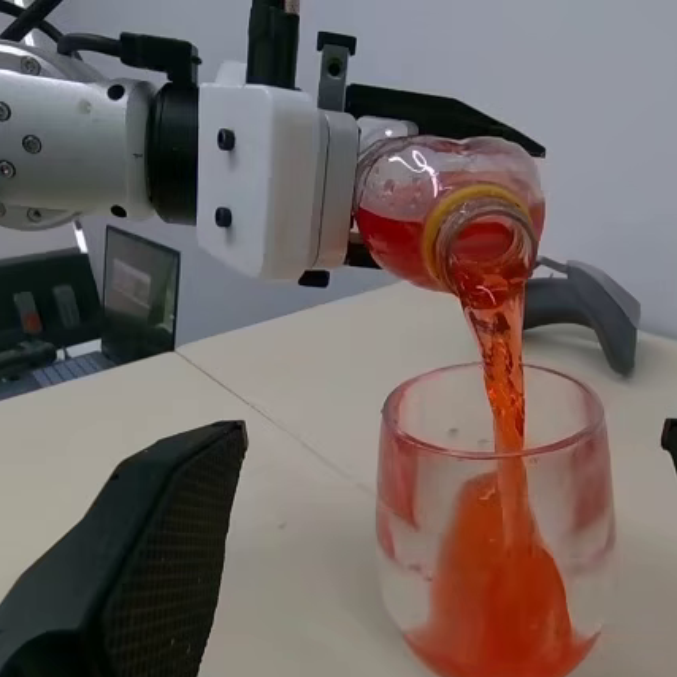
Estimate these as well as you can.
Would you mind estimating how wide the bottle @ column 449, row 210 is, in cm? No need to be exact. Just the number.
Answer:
6
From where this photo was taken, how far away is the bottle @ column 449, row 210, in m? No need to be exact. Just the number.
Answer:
0.18
